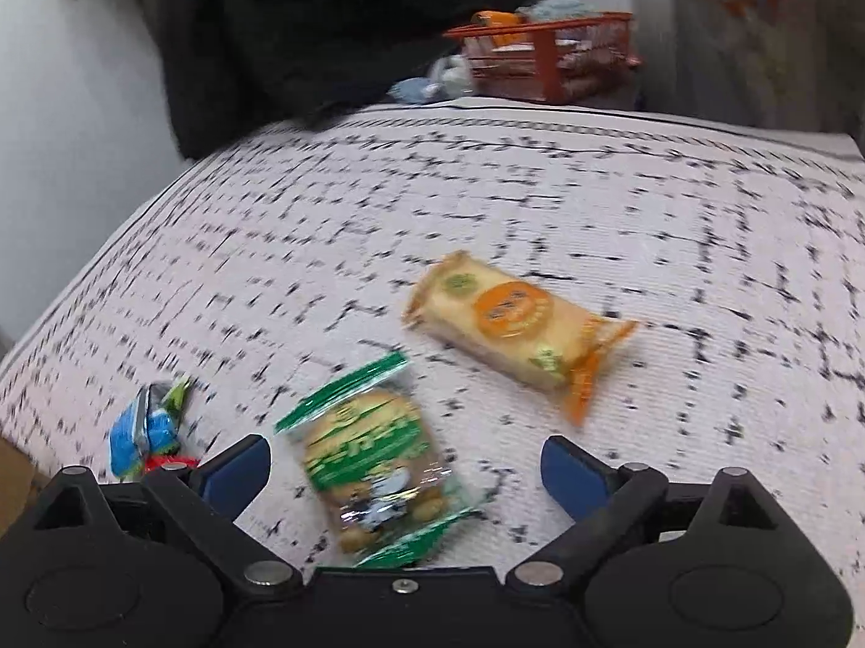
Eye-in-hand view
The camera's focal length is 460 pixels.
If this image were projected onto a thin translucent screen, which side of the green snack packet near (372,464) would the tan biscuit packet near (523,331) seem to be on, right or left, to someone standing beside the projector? Right
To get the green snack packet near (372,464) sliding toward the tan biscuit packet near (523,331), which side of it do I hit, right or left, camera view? Left
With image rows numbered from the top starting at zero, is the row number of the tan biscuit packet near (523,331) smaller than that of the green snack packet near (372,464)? Yes
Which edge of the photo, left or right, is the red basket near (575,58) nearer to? Right
